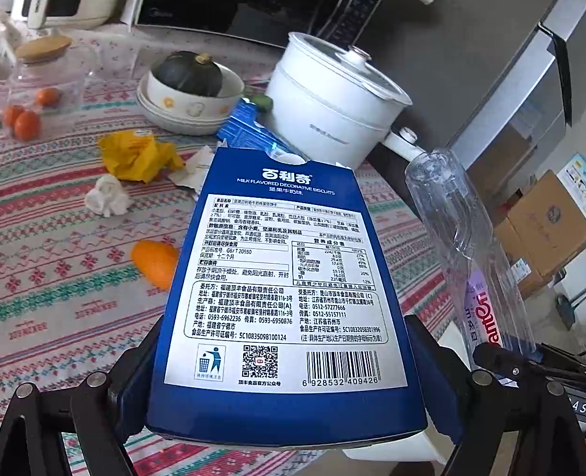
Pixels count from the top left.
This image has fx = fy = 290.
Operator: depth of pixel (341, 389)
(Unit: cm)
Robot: 8.4cm.
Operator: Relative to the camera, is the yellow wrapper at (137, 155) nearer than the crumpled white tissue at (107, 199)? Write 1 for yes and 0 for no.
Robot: 0
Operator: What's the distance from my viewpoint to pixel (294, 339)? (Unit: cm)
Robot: 9.4cm.
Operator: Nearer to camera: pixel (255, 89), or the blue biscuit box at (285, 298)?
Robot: The blue biscuit box at (285, 298).
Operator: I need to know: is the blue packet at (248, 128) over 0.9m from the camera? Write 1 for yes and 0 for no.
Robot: 0
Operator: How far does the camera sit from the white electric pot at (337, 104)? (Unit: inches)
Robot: 14.8in.
